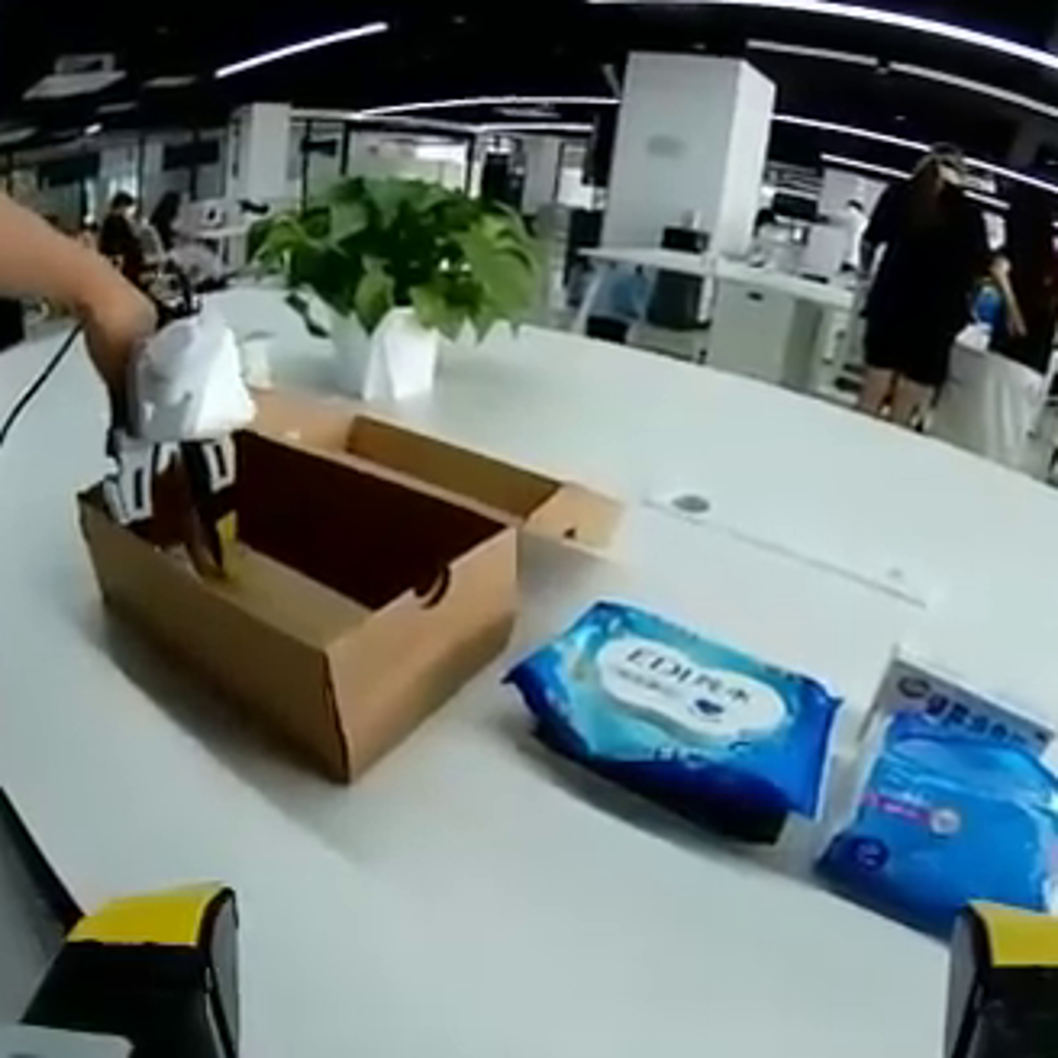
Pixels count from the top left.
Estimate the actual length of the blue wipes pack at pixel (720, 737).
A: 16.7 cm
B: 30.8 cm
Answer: A: 16.7 cm
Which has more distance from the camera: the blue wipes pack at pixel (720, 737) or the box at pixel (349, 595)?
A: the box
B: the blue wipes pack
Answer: A: the box
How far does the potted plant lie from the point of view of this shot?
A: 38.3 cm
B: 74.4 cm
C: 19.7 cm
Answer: B: 74.4 cm
